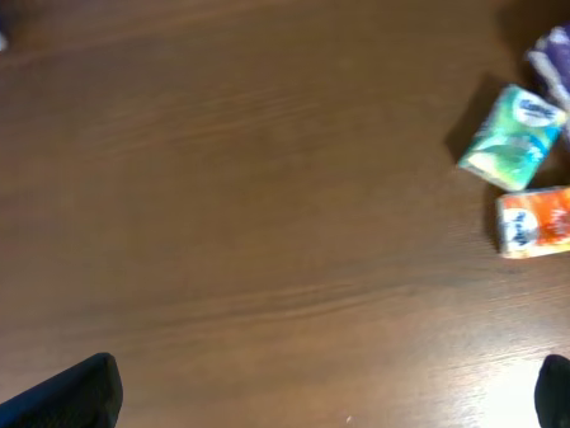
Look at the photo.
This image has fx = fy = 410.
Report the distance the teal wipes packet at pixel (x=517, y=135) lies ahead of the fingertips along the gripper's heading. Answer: 261 mm
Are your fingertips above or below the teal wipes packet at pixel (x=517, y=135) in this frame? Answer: below
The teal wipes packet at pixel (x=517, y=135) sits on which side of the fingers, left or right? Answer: right
